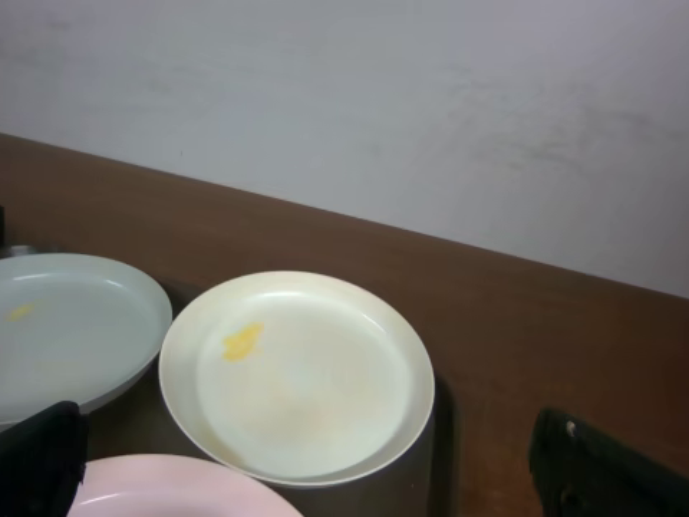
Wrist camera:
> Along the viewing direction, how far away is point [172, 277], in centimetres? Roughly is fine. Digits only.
43
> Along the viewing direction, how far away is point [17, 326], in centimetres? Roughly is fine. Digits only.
33
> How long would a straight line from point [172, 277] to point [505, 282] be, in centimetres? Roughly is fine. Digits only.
37
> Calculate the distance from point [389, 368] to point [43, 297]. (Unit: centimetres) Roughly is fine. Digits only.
28
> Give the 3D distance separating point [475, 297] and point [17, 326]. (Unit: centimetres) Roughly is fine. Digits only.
42
